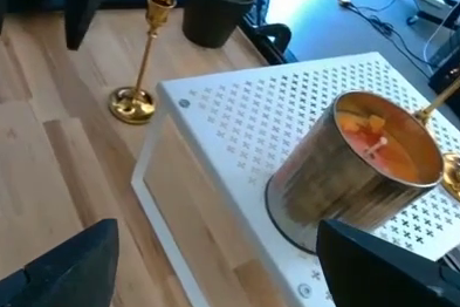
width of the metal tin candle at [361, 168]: 6.9 cm
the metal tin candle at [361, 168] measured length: 11.5 cm
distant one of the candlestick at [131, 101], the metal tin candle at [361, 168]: the candlestick
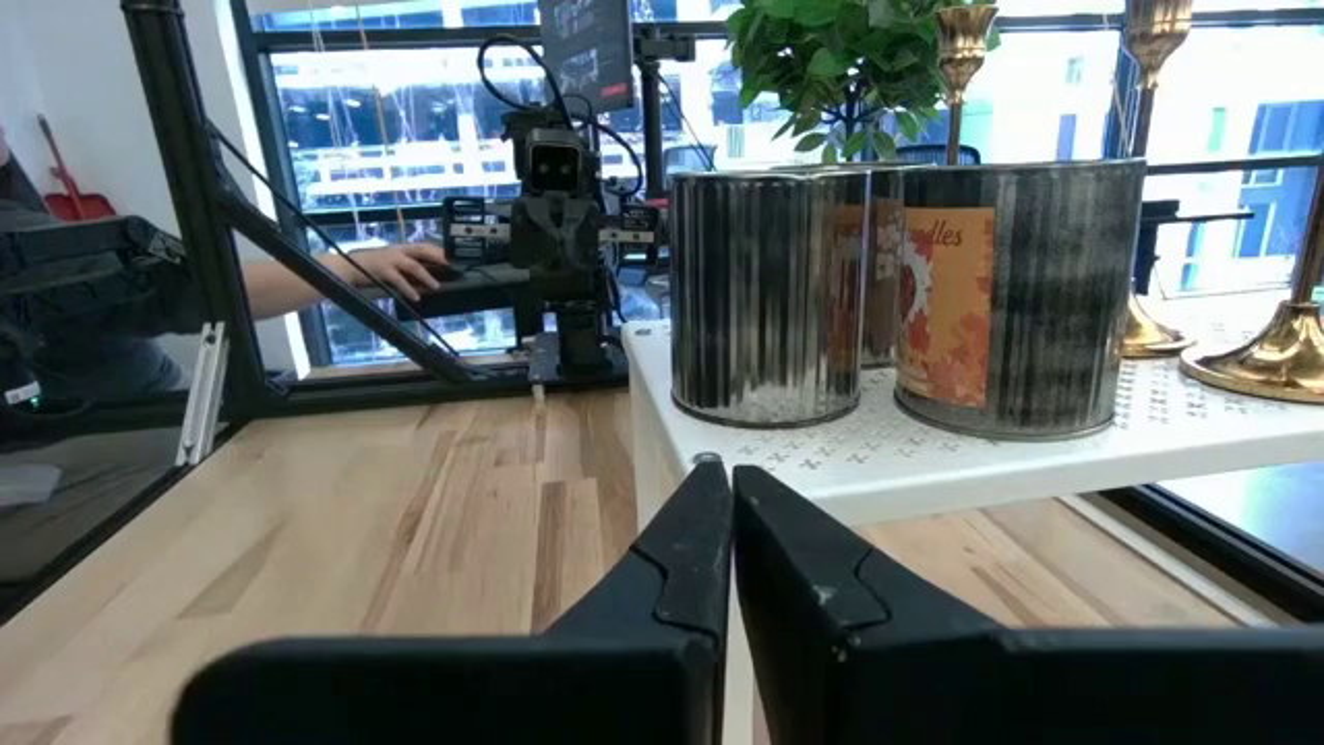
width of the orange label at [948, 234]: 3.2 cm
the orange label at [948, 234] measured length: 6.5 cm
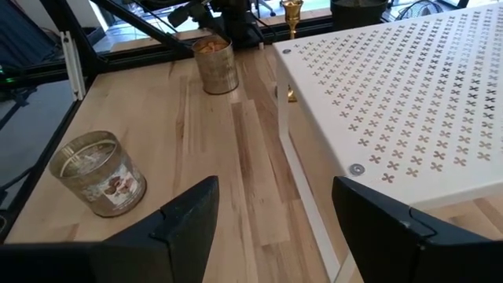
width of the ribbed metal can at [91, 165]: 7.4 cm
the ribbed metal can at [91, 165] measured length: 11.3 cm
